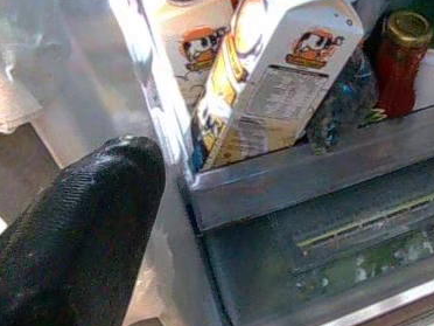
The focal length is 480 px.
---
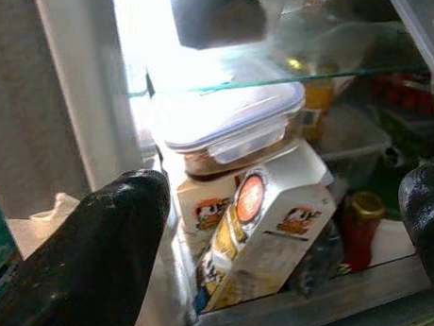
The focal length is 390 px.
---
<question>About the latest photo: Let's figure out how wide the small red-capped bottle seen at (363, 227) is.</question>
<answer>around 0.043 m</answer>
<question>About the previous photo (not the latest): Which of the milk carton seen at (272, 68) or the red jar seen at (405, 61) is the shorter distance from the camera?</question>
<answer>the milk carton</answer>
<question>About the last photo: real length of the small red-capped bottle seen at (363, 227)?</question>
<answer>around 0.088 m</answer>
